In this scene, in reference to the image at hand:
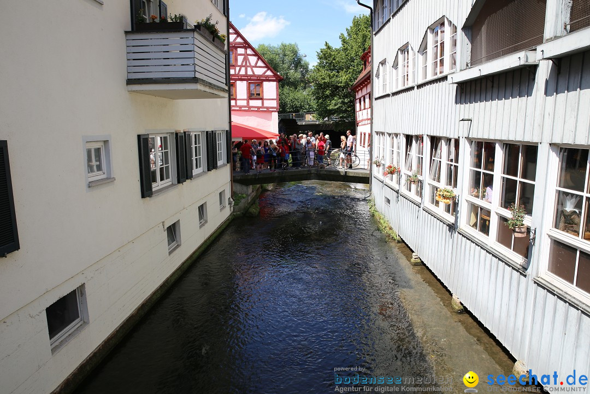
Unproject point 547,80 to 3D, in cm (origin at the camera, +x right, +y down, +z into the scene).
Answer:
(293, -135, 491)

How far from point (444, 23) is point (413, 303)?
5.82 metres

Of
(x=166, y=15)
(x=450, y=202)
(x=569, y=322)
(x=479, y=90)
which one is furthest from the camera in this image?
(x=166, y=15)

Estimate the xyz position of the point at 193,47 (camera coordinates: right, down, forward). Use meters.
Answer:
(-1.85, -2.72, 7.73)

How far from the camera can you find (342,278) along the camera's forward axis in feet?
33.0

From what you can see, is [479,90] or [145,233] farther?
[145,233]

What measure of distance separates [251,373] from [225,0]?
46.7ft

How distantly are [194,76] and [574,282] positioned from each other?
6.64 meters

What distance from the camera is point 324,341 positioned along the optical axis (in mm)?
7141

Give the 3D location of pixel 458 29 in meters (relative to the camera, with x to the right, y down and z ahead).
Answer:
(3.00, -3.07, 7.80)

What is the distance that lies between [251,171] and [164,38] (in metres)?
11.6

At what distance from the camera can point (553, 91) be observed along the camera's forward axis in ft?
15.8

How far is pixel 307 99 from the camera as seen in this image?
5478cm

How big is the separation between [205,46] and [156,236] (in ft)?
13.3

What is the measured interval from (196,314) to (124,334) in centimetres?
139

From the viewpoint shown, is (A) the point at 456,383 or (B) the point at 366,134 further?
(B) the point at 366,134

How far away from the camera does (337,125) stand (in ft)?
150

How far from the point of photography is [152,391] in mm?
5891

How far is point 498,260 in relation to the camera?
616 centimetres

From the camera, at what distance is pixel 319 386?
5.95m

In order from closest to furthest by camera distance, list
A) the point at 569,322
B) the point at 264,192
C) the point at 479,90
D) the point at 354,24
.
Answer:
1. the point at 569,322
2. the point at 479,90
3. the point at 264,192
4. the point at 354,24

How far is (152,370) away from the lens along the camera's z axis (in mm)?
6430

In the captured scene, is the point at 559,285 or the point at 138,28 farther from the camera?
the point at 138,28
